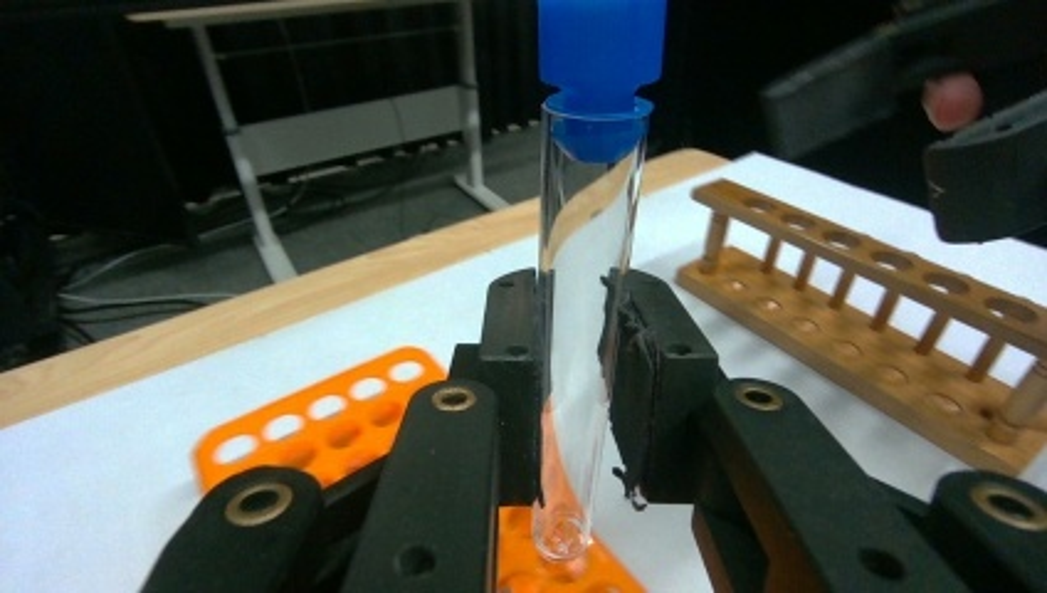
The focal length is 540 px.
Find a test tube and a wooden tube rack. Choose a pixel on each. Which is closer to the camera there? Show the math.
Test tube: pixel (591, 142), depth: about 6.3 cm
Wooden tube rack: pixel (976, 413), depth: about 30.8 cm
Depths: 6.3 < 30.8
Closer: test tube
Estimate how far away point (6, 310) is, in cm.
115.9
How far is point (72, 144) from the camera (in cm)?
141.3
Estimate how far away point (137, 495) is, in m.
0.29
